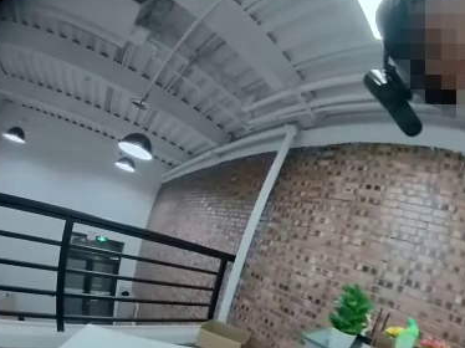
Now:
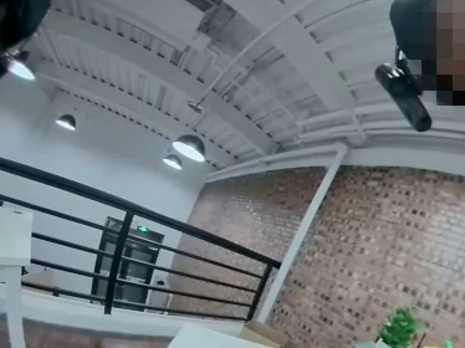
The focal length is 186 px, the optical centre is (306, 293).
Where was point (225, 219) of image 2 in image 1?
[181, 218]
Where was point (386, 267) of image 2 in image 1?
[343, 248]
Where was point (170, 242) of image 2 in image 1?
[131, 250]
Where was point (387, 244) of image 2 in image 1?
[342, 223]
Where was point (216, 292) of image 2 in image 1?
[178, 295]
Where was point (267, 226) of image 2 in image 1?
[222, 220]
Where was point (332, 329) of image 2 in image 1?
[294, 320]
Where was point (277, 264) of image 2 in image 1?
[232, 257]
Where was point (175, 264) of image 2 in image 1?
[138, 271]
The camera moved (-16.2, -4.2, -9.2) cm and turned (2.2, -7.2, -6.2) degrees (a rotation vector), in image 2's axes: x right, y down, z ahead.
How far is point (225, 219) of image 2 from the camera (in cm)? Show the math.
In image 1: (181, 218)
Lens distortion: too large to triangulate
Depth by eye ≈ 321.0 cm
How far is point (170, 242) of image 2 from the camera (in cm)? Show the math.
In image 1: (131, 250)
Lens distortion: too large to triangulate
Depth by eye ≈ 475.1 cm
